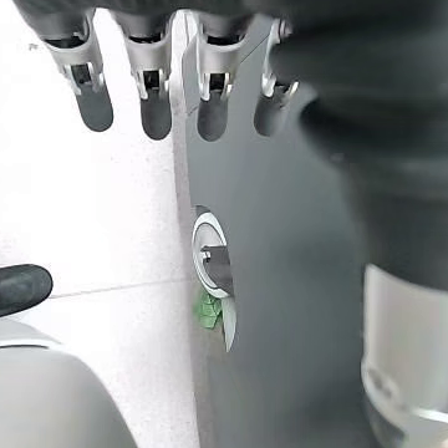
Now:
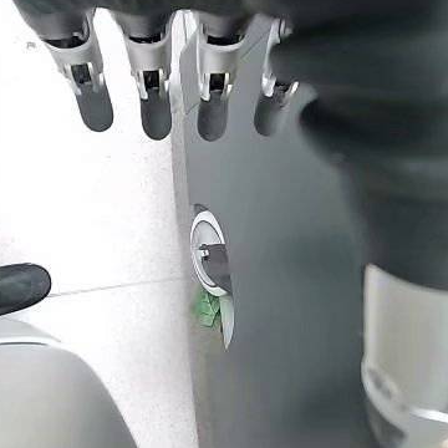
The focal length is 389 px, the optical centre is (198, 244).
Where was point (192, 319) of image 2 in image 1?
[194, 320]
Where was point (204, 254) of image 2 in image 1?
[206, 256]
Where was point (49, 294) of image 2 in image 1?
[50, 295]
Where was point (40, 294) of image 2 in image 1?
[41, 295]
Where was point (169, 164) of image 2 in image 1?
[171, 166]
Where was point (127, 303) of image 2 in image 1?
[128, 304]
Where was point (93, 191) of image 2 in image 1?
[95, 192]
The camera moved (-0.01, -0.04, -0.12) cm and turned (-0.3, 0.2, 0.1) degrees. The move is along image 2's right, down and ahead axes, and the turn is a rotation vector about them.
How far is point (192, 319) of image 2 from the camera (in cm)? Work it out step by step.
Match in image 1: (194, 320)
Lens distortion: small
With the camera's turn undone = (194, 320) rotated by (0.3, -0.2, -0.1) degrees = (193, 318)
Disparity in x = 193 - 192 = 1 px, too small to triangulate
Estimated depth ≈ 69.4 cm
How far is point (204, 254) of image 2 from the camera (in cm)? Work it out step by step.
Match in image 1: (206, 256)
Lens distortion: small
With the camera's turn undone = (206, 256) rotated by (0.3, -0.2, -0.1) degrees = (205, 254)
Disparity in x = 205 - 204 = 1 px, too small to triangulate
Estimated depth ≈ 63.6 cm
